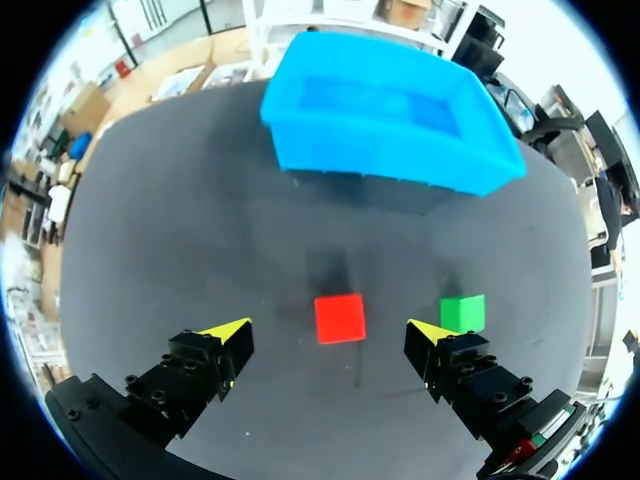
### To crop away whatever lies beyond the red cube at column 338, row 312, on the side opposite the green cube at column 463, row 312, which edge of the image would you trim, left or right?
left

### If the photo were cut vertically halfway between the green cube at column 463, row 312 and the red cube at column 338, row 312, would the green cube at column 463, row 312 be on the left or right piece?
right

